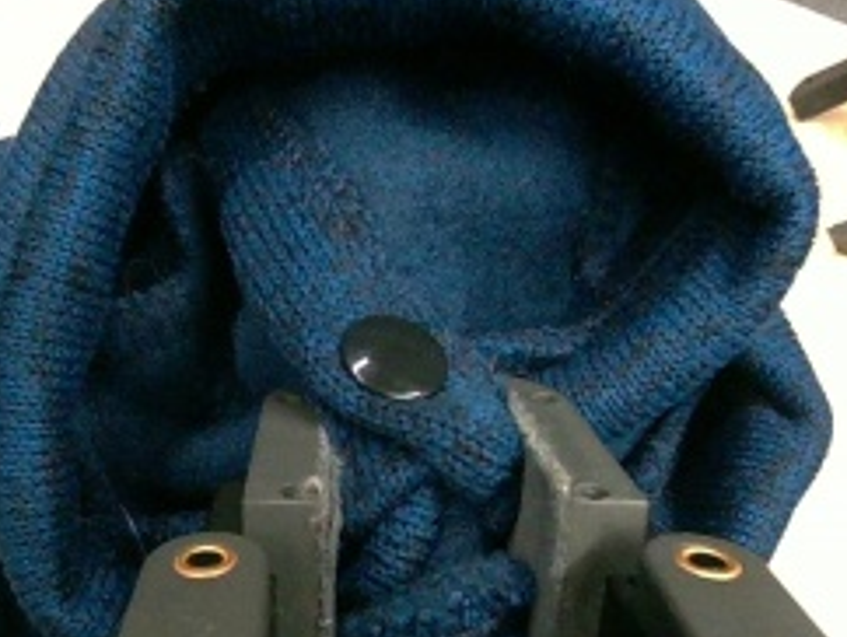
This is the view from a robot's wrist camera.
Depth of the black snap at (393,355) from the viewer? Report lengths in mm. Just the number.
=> 91
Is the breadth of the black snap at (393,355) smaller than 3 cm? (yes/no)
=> Yes.
